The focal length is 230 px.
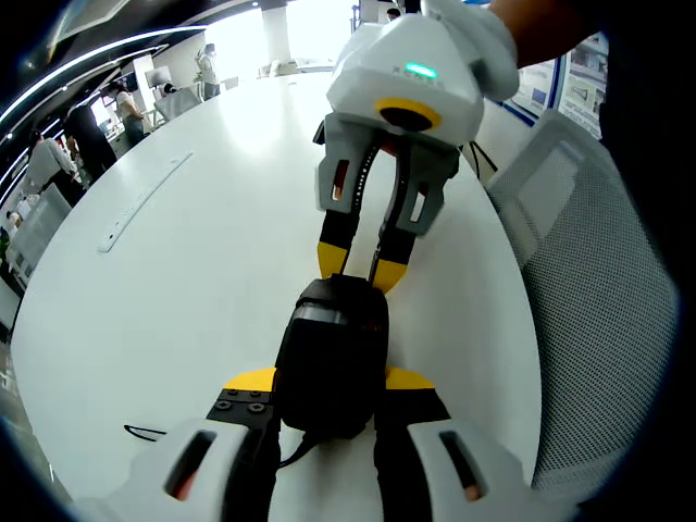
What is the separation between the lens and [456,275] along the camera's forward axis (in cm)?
20.3

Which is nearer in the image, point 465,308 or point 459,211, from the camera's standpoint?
point 465,308

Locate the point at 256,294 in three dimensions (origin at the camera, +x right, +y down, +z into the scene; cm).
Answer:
(-7.6, 2.9, 19.4)

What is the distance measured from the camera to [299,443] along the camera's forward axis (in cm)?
12.1

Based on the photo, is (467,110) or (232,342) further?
(232,342)

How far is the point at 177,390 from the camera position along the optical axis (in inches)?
5.30

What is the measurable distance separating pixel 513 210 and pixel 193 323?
418 mm

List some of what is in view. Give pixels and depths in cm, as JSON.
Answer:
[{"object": "tape measure", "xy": [332, 343], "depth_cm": 8.4}]

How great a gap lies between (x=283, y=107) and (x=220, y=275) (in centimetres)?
63.7

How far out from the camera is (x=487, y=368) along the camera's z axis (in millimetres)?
147

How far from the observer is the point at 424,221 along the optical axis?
0.480ft

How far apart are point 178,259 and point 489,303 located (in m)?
0.339

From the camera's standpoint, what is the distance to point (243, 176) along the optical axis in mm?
316

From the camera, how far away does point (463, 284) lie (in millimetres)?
197

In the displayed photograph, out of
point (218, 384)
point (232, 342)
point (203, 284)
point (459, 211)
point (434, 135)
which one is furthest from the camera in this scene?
point (459, 211)

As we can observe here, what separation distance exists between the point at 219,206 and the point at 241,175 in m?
0.076

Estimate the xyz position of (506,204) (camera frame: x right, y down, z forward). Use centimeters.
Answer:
(24.8, -8.6, 26.6)

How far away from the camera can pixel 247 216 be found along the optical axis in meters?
0.257
